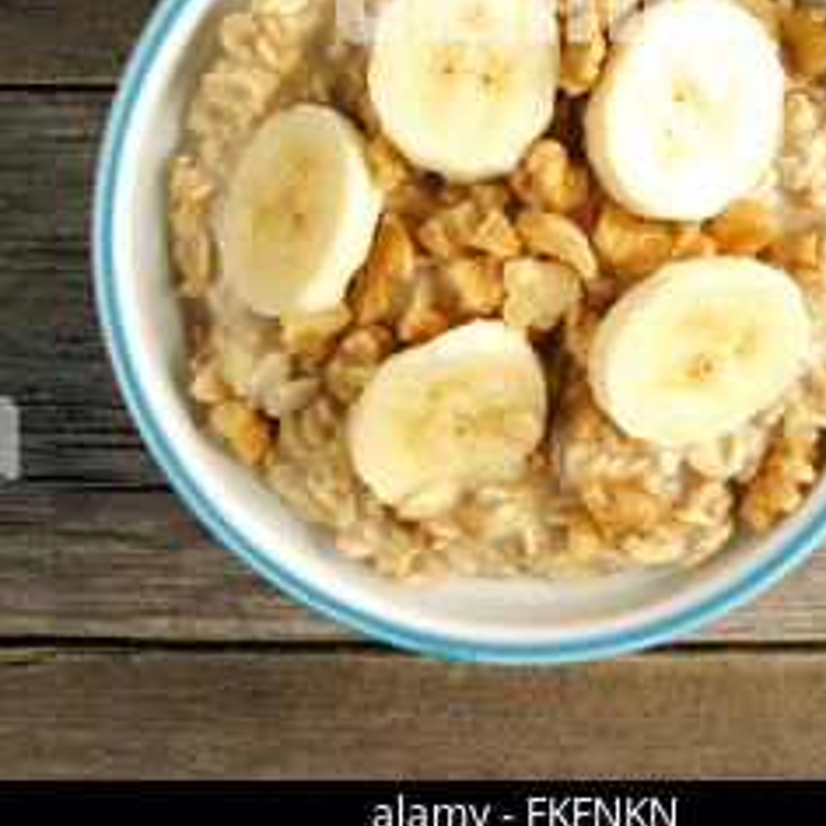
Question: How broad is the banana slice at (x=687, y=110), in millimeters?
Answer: about 28mm

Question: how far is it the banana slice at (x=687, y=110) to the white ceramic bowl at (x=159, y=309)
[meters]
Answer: about 0.089m

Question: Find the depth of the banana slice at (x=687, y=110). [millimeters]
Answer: about 540mm

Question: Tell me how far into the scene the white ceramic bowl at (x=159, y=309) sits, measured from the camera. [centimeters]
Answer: about 56.0cm

